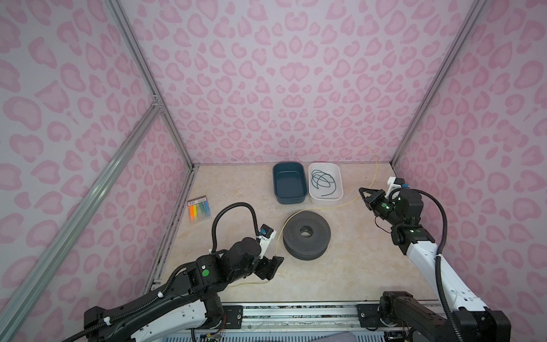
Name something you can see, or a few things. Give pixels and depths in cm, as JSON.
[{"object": "dark teal plastic tray", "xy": [290, 177], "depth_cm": 117.1}, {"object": "black perforated cable spool", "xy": [309, 242], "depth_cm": 86.0}, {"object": "white plastic tray", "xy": [325, 185], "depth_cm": 112.4}, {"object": "dark green cable", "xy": [334, 180], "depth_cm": 115.2}]
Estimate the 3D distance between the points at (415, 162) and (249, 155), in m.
0.879
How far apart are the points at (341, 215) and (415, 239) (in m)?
0.460
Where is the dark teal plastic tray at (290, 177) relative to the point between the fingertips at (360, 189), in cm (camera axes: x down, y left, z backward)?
-4.9, 24.5, -37.1
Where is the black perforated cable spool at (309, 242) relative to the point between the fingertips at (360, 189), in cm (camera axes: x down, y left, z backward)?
21.8, 18.2, -6.1
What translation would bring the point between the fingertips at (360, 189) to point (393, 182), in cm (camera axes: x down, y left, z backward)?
-2.5, -8.6, 7.2
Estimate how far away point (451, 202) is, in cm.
86.7
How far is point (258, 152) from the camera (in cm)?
120.2
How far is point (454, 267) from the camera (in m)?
0.856
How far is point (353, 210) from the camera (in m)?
1.037
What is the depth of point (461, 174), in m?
0.824
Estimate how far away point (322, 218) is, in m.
0.932
